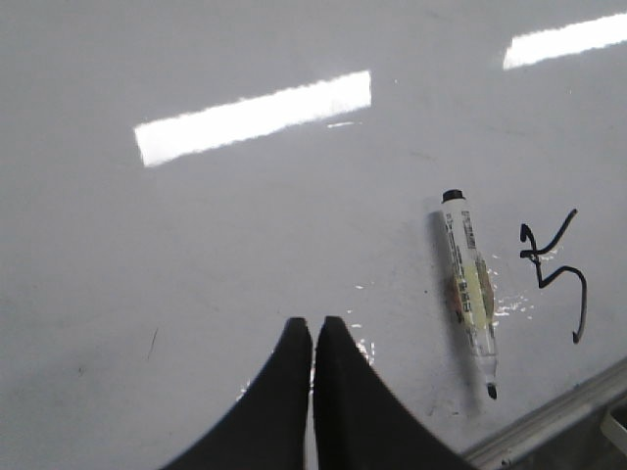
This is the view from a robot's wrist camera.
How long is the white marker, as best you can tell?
5.1 inches.
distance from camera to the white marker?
12.1 inches.
